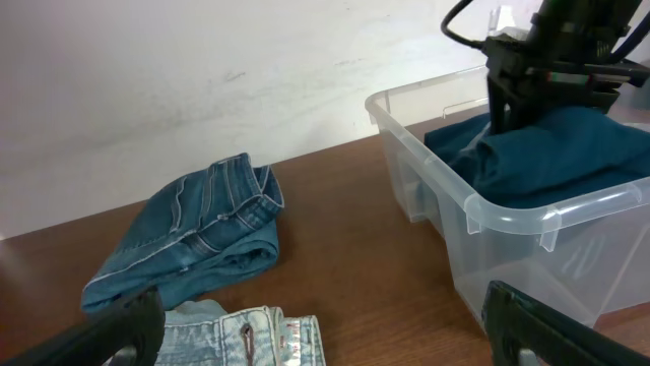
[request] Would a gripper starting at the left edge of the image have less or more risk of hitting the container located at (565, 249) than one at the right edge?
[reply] Less.
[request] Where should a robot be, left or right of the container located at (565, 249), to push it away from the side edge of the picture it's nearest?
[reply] Right.
